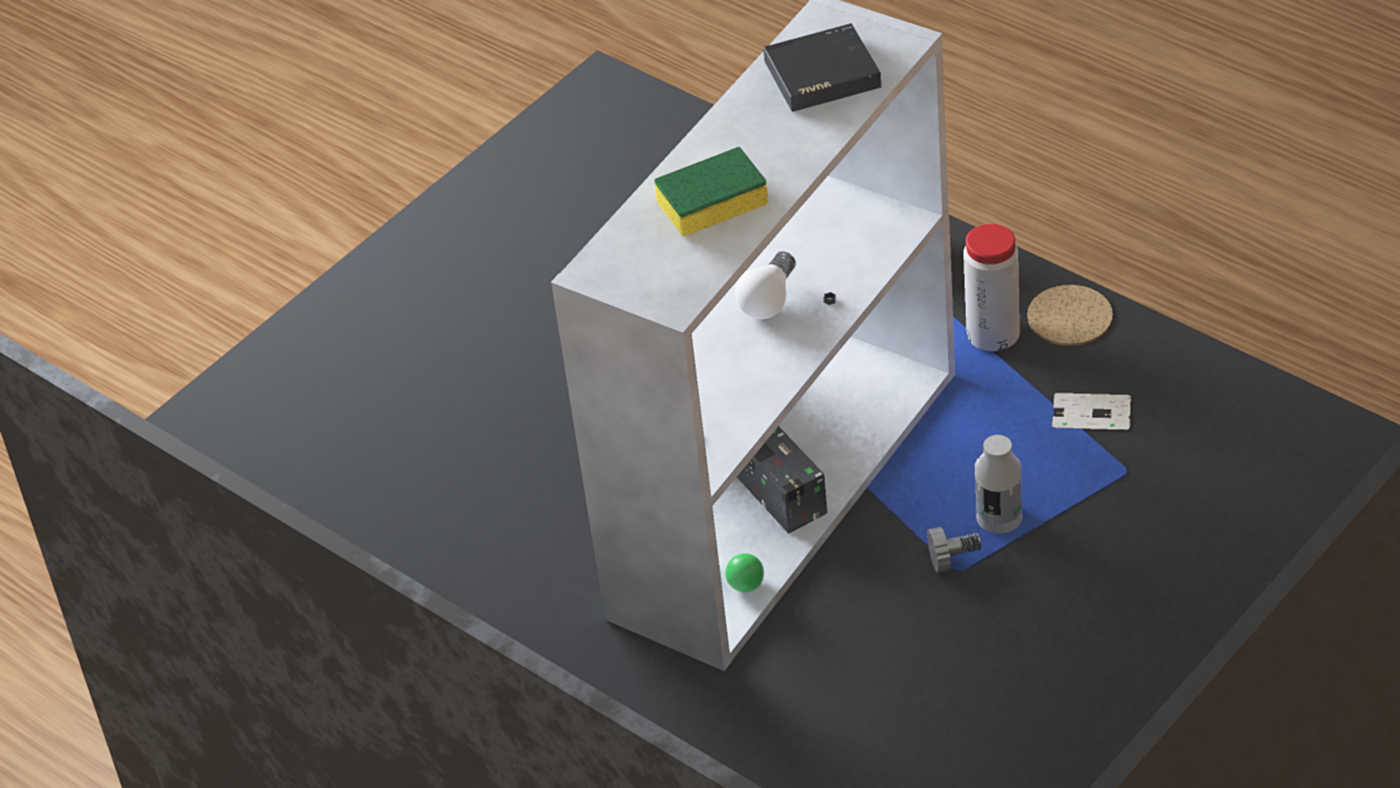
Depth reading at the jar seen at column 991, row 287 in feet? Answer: 12.0
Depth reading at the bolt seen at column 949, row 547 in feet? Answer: 11.4
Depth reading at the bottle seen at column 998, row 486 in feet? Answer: 11.4
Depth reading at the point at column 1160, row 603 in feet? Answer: 11.3
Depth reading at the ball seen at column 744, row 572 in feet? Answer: 11.3
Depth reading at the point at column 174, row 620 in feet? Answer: 11.8
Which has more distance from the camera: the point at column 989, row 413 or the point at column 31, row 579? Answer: point at column 31, row 579
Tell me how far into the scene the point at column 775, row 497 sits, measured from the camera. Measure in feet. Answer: 11.6
